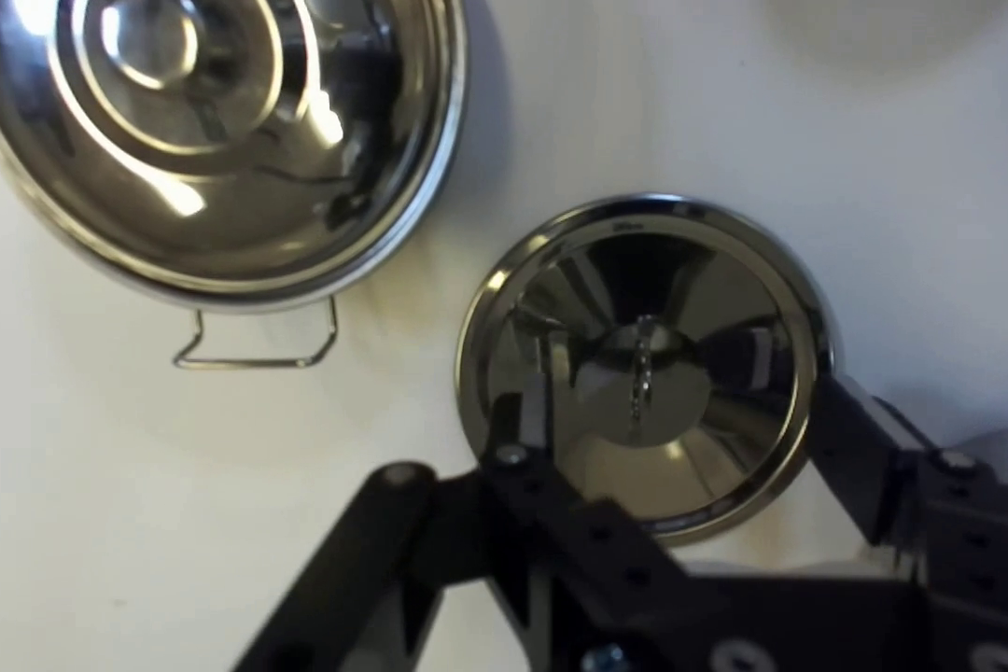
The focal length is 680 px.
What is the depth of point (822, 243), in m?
0.169
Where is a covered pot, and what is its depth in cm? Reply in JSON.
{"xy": [218, 141], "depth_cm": 13.0}
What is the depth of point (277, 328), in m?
0.181
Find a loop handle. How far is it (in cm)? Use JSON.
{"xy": [642, 372], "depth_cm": 17.8}
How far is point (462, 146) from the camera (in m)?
0.167
